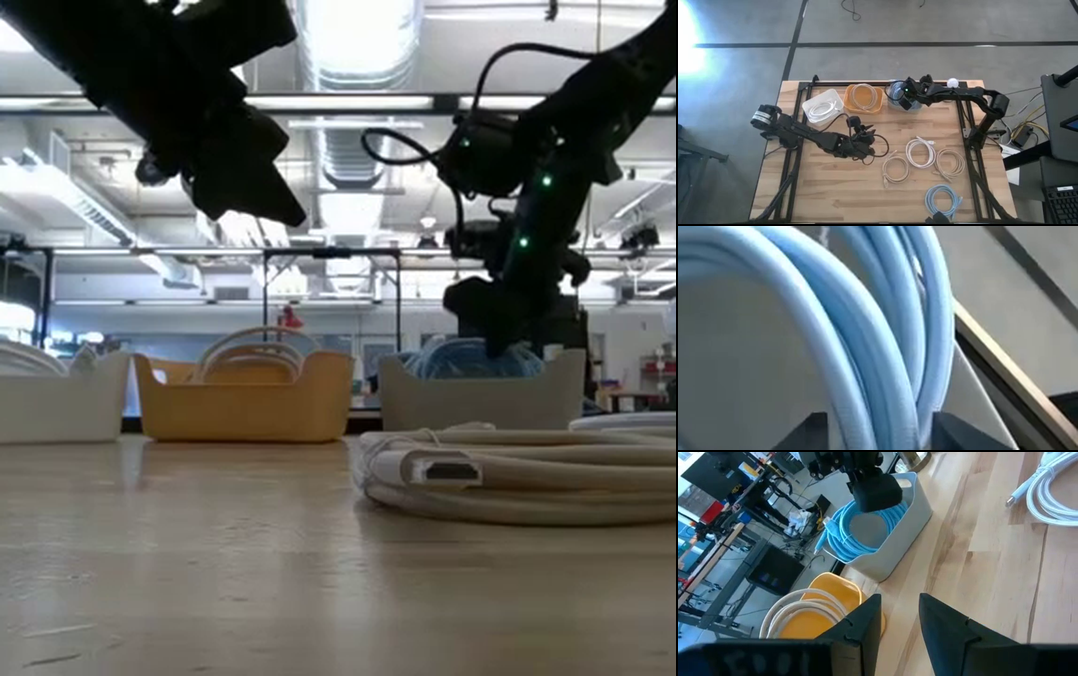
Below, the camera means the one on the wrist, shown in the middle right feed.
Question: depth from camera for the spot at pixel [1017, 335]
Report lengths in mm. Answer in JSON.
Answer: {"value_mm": 1527}

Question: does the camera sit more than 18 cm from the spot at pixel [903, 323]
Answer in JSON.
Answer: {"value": false}

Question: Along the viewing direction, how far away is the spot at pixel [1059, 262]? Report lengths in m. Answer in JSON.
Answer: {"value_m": 1.731}

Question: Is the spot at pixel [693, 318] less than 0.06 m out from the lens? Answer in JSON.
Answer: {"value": false}

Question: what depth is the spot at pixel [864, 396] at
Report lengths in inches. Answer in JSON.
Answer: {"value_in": 3.9}

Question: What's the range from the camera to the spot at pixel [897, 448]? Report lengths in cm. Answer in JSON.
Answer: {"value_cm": 10.0}

